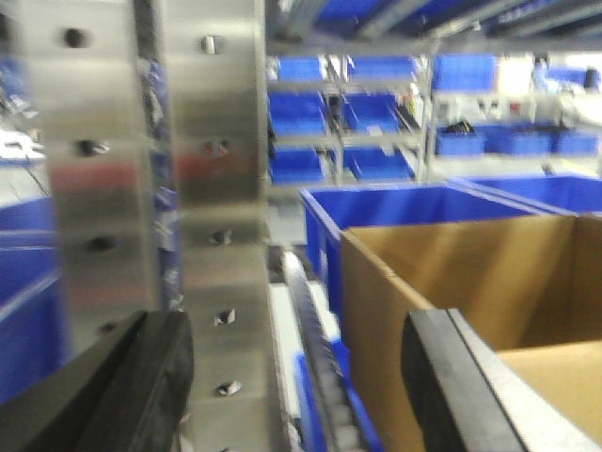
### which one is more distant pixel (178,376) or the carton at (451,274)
the carton at (451,274)

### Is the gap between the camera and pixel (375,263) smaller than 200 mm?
nope

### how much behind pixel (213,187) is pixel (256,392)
37 mm

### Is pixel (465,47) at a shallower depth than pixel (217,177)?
nope

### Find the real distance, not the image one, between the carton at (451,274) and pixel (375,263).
223 mm

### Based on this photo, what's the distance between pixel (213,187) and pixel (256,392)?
128 mm

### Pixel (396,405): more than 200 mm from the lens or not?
yep

